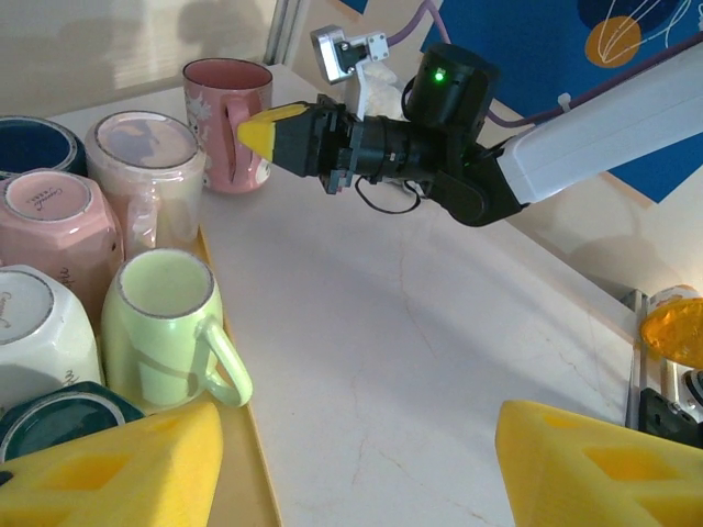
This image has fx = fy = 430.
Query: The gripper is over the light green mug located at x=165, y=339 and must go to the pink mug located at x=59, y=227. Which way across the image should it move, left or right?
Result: left
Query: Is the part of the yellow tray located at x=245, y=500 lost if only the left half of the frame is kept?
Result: no
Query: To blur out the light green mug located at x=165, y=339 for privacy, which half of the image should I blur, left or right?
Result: left
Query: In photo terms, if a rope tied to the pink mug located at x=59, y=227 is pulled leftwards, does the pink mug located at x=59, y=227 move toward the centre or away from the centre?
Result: away from the centre
